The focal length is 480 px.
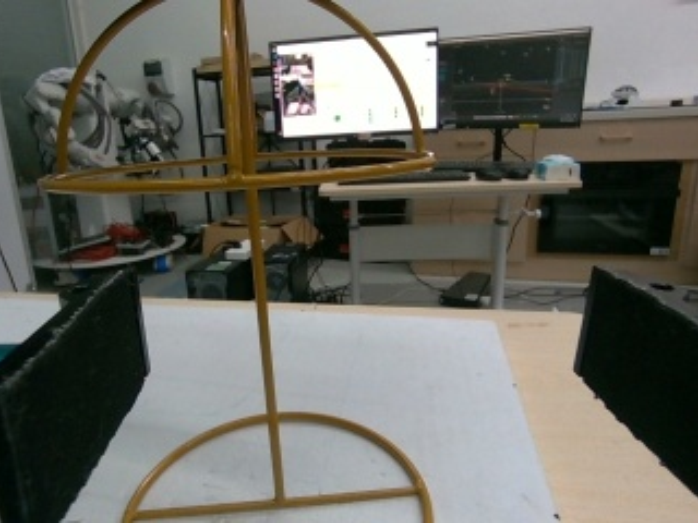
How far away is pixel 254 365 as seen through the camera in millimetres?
397

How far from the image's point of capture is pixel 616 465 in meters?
0.281

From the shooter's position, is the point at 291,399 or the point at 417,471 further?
the point at 291,399

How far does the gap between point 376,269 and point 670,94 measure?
185.0 centimetres

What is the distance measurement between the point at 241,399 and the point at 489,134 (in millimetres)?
2362

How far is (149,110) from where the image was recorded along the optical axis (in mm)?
3174

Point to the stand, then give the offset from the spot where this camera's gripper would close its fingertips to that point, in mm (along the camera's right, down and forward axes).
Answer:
[249, 219], offset (-44, -25, 96)

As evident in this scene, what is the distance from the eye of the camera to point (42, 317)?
51.0 cm

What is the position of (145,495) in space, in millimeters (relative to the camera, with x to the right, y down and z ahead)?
(-113, 130, 253)

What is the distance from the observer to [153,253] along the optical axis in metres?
2.847

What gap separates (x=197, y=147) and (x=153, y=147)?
502 millimetres

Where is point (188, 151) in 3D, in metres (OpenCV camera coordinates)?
(-1.197, -0.822, 3.439)

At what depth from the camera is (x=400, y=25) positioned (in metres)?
2.910

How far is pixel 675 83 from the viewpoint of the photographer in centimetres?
268.8

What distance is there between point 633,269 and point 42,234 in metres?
3.321

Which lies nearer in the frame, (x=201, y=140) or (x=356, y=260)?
(x=356, y=260)

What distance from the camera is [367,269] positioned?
288.6cm

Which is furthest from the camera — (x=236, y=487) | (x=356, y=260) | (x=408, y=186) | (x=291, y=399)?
(x=356, y=260)
